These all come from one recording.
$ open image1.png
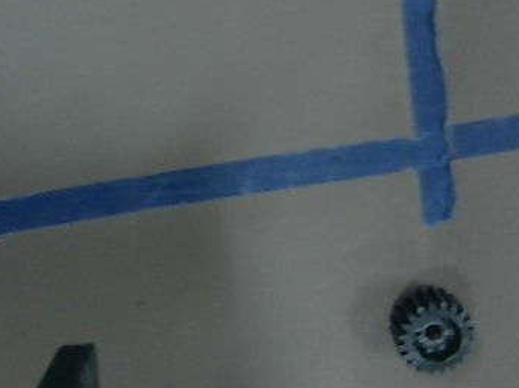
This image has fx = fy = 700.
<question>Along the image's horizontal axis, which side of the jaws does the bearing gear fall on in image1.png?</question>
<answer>Right</answer>
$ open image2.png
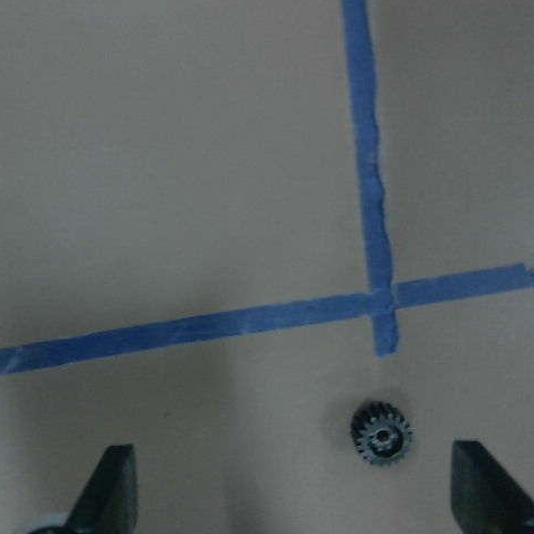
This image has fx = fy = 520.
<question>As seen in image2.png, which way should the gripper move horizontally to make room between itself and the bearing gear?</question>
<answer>Left</answer>
